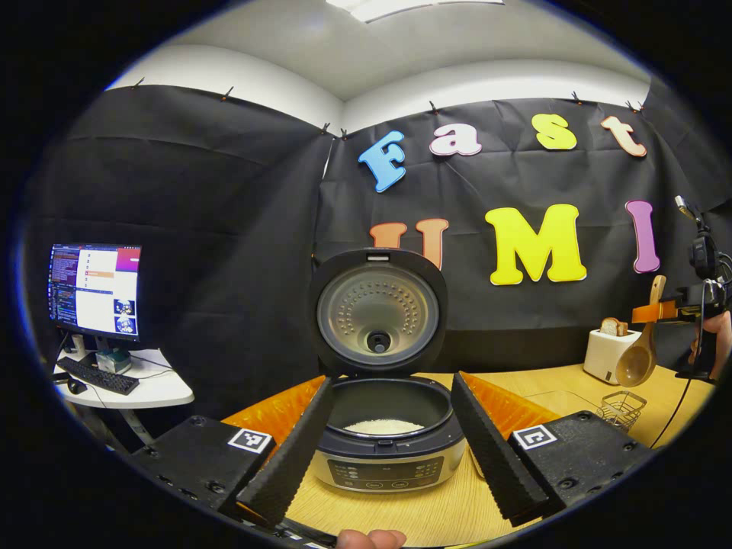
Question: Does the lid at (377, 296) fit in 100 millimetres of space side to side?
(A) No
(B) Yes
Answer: (A) No

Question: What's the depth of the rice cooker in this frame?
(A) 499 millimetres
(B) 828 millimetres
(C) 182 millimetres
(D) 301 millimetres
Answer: (C) 182 millimetres

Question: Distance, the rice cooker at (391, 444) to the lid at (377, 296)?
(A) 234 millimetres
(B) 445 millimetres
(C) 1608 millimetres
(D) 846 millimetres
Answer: (A) 234 millimetres

